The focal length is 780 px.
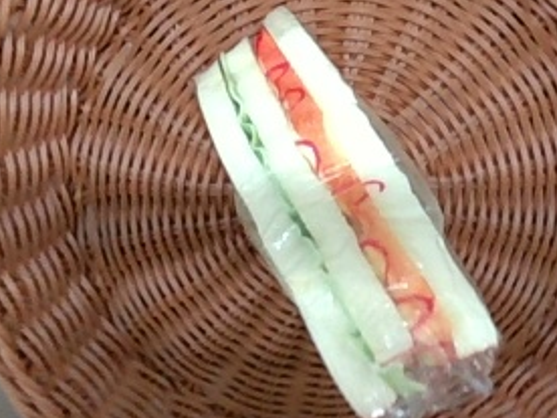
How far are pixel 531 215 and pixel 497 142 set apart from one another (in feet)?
0.113

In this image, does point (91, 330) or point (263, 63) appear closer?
point (263, 63)

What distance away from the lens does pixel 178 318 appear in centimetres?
33.9

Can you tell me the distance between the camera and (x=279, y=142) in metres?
0.262

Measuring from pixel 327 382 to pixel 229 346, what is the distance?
0.151 feet

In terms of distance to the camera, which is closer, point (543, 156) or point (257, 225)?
point (257, 225)

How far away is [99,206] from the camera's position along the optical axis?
13.10 inches

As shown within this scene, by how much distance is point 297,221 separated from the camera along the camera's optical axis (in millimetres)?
247

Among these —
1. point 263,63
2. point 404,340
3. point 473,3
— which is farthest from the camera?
point 473,3

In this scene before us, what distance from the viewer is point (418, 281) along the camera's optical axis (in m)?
0.225

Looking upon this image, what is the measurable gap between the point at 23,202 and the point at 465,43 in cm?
18.4

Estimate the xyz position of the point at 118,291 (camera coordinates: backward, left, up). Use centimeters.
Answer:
(-34.0, 6.9, -3.6)

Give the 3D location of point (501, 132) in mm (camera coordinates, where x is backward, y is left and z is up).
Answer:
(-312, -89, 30)

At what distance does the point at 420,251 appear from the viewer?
229 millimetres

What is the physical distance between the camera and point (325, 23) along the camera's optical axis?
0.312 metres

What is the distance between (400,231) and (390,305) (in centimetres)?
2.4

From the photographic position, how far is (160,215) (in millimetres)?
330
